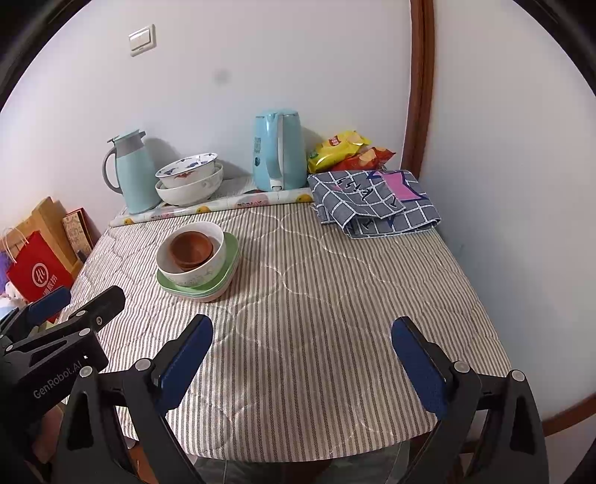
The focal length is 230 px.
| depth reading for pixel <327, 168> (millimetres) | 578 |
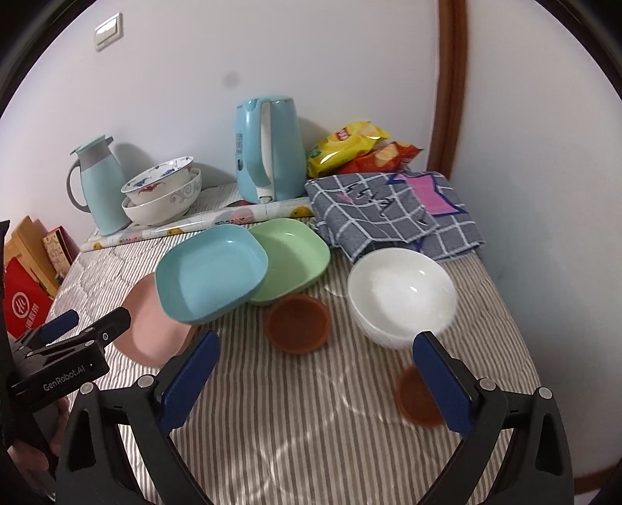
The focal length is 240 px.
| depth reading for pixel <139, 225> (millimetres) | 429 |
